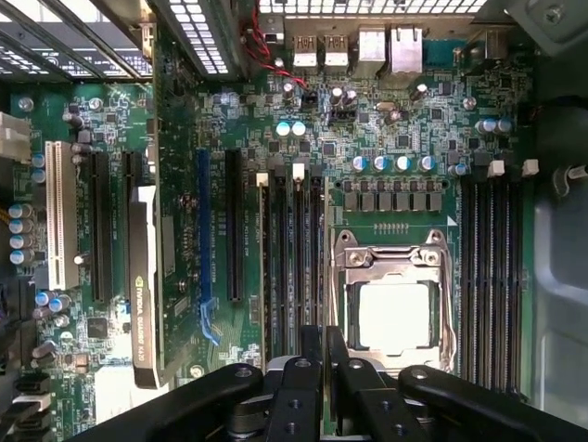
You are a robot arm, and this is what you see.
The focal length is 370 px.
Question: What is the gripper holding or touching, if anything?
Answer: A thin greenish strip, seen edge-on

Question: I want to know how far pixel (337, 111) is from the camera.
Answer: About 0.214 m.

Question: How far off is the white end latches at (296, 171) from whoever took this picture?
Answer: About 0.207 m.

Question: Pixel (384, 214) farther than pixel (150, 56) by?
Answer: About 0.071 m.

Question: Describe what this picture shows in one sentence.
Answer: A black robot gripper reaches over a green computer motherboard inside an open case, with a graphics card, memory slots and a CPU socket in view.

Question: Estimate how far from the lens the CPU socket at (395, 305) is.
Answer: About 0.220 m.

